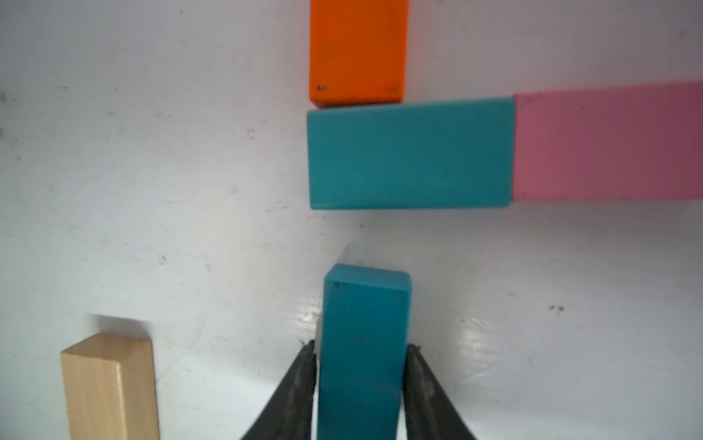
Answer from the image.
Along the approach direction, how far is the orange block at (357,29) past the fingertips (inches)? 0.9
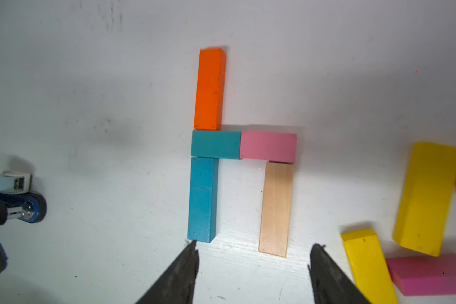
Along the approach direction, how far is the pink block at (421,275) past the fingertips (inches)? 1.1
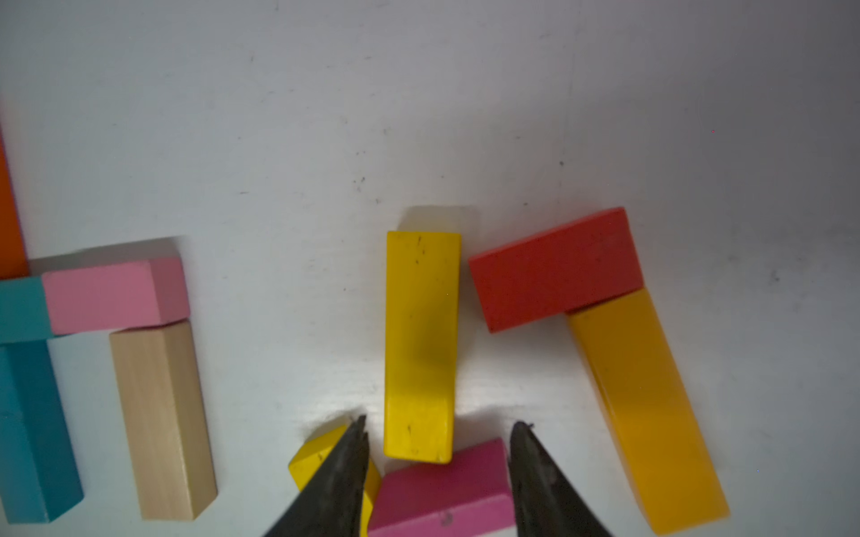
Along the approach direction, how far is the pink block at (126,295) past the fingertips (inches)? 2.2
